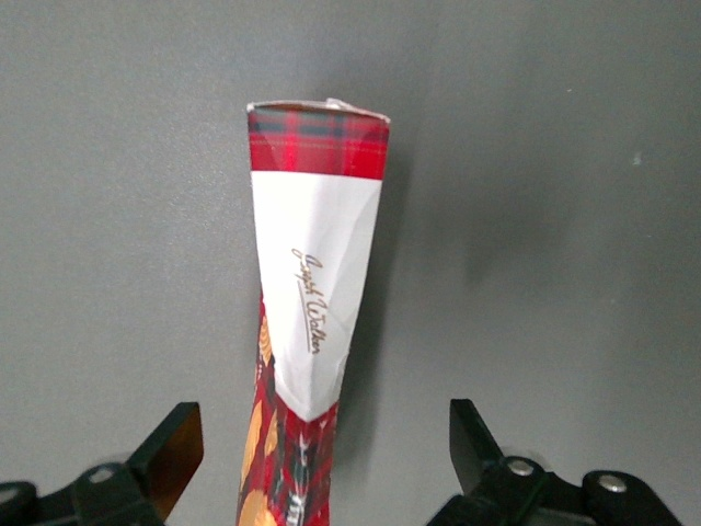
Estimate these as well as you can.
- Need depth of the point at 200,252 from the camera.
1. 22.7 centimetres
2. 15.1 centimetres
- 1.
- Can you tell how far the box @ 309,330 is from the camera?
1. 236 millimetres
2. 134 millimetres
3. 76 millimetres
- 2.
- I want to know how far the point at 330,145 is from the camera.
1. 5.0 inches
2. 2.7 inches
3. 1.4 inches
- 1.
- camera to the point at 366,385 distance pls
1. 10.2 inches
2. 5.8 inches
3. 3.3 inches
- 1.
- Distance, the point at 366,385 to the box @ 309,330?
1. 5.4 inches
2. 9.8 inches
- 1.
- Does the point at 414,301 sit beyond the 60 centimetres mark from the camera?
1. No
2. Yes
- 1.
